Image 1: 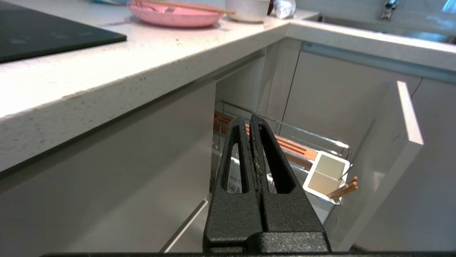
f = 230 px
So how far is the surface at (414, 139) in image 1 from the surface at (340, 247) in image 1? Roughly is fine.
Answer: roughly 28 cm
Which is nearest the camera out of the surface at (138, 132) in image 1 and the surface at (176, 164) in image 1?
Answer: the surface at (138, 132) in image 1
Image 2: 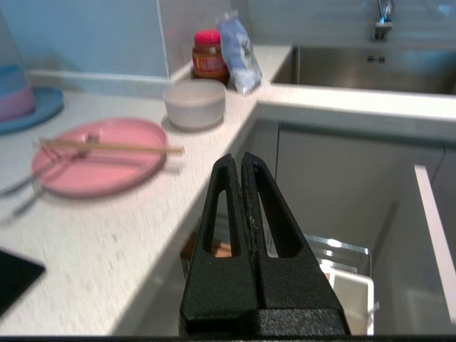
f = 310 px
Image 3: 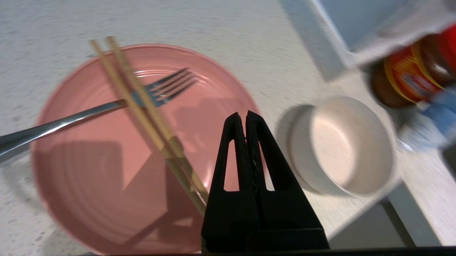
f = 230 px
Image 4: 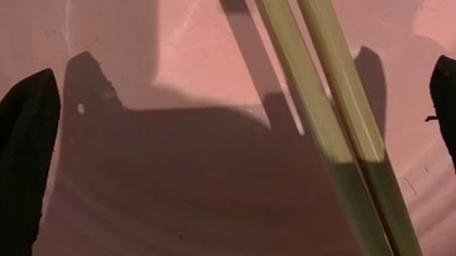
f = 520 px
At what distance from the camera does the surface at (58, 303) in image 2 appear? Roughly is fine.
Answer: roughly 28 cm
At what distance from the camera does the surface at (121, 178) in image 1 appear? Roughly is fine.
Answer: roughly 32 cm
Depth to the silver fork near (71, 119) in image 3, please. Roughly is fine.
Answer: roughly 21 cm
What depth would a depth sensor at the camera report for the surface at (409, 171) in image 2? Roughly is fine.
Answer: roughly 64 cm
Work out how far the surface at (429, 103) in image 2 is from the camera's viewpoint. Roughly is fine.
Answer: roughly 58 cm
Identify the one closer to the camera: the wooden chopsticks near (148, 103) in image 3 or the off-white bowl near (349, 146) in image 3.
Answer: the wooden chopsticks
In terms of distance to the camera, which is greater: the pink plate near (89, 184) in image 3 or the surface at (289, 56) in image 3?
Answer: the surface at (289, 56) in image 3
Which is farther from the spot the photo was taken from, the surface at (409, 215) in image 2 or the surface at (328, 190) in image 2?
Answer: the surface at (328, 190) in image 2
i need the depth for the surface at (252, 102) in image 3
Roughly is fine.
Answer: roughly 26 cm
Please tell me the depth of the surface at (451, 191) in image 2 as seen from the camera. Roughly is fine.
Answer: roughly 64 cm
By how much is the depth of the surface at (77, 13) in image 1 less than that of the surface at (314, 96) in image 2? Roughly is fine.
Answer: 18 cm
